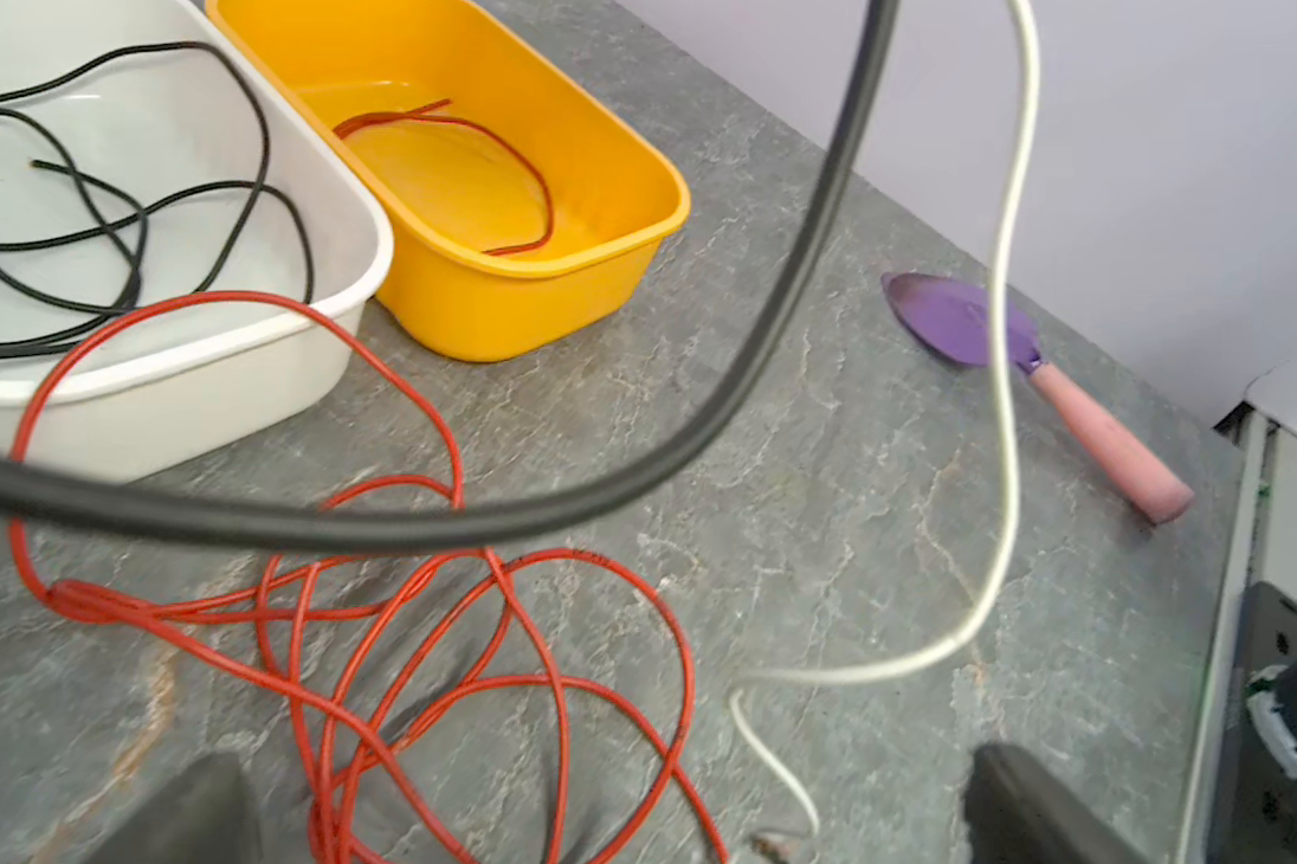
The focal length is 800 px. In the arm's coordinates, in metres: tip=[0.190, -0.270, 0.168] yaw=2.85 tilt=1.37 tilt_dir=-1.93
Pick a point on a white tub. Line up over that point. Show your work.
White tub: at (205, 395)
Where the gripper would land: below the picture
Offset right in the picture ≈ -0.093 m
Offset up in the picture ≈ 0.151 m
Picture right, in the arm's axes = (cos(yaw), sin(yaw)) = (cos(2.85), sin(2.85)) = (-0.958, 0.287)
Picture up, in the arm's axes = (-sin(yaw), cos(yaw)) = (-0.287, -0.958)
Move = offset right × picture right + offset up × picture up = -0.093 × (-0.958, 0.287) + 0.151 × (-0.287, -0.958) = (0.046, -0.171) m
Target = tip + move = (0.190, -0.270) + (0.046, -0.171) = (0.236, -0.441) m
Distance to move = √(0.046² + (-0.171)²) = 0.177 m
Already lined up (within 0.02 m)? 0.177 ≥ 0.02, so no
